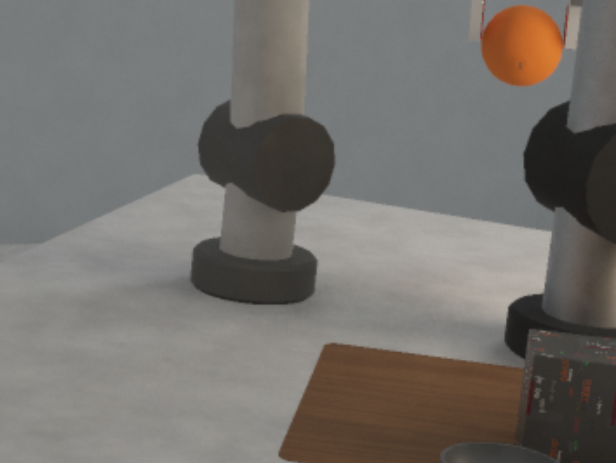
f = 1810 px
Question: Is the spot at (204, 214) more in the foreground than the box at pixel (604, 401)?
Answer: No.

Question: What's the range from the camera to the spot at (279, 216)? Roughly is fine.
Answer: 5 ft.

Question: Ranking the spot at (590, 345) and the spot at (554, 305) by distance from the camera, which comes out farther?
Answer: The spot at (554, 305).

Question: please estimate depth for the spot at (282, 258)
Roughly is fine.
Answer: 5 ft.

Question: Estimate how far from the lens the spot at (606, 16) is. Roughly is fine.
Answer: 5 ft.

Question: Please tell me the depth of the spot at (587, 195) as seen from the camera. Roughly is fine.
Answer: 5 ft.

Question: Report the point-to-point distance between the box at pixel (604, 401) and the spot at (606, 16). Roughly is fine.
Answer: 1 ft.

